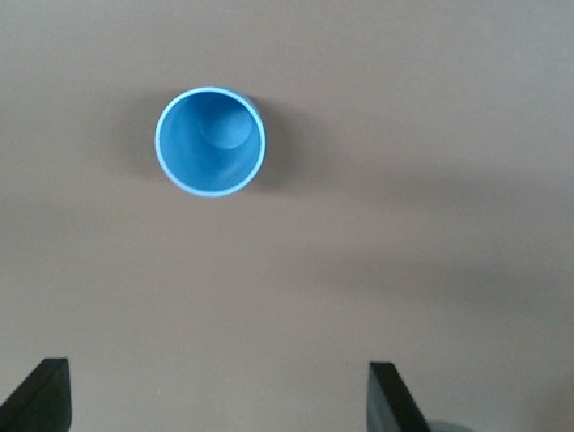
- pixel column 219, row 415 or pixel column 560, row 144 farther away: Pixel column 219, row 415
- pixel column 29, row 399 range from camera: 4.8 inches
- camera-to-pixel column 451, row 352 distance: 21.2 inches
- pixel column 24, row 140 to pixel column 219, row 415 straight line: 13.9 inches
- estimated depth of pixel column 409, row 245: 19.6 inches
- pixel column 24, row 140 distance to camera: 18.0 inches
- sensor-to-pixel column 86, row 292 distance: 20.2 inches
